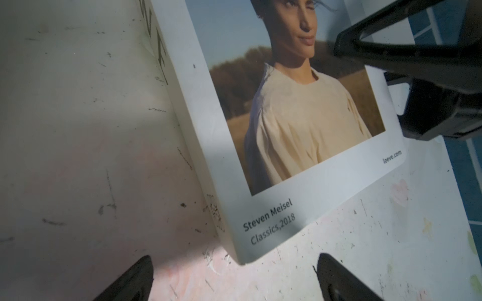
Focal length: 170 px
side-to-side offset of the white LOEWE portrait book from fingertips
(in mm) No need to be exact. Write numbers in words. right: thirty-six millimetres
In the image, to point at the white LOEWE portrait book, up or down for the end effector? up
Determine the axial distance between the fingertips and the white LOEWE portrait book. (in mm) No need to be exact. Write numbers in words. fifty-one millimetres
